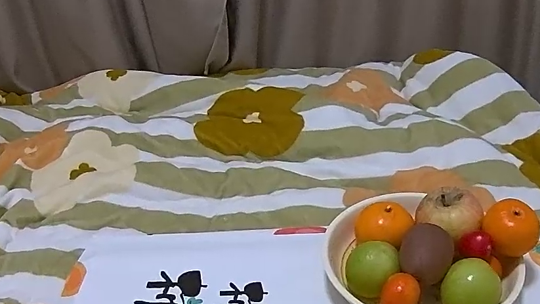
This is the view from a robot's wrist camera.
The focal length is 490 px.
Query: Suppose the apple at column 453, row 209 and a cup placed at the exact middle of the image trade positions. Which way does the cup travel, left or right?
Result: right
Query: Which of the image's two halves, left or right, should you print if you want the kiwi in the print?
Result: right
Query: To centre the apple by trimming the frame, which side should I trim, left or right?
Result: left
